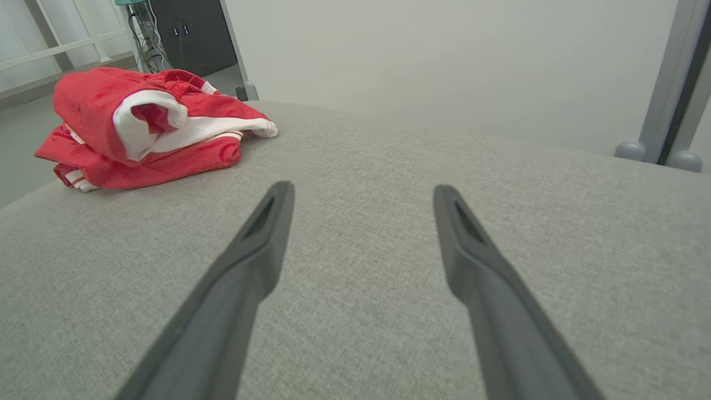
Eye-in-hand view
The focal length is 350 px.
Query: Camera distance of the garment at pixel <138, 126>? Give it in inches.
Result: approx. 11.5 inches
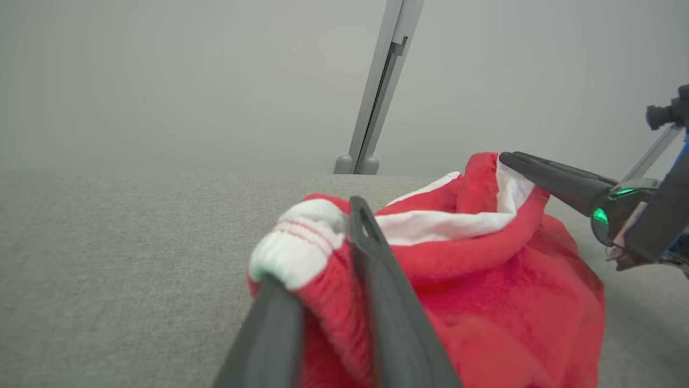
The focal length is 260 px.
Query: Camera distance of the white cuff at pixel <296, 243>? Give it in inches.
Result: approx. 2.8 inches
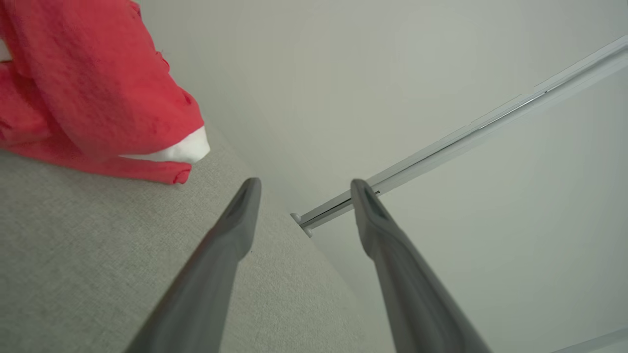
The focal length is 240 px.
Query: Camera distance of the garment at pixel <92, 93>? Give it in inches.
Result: approx. 5.4 inches
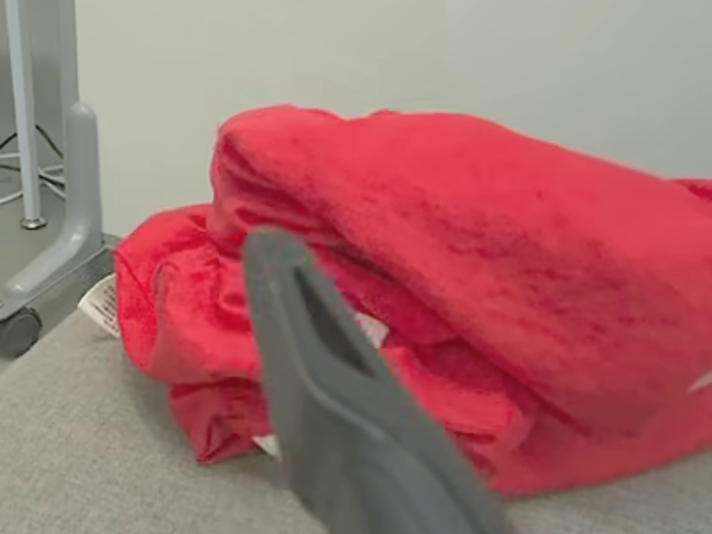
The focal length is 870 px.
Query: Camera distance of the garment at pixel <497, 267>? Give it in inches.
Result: approx. 10.8 inches
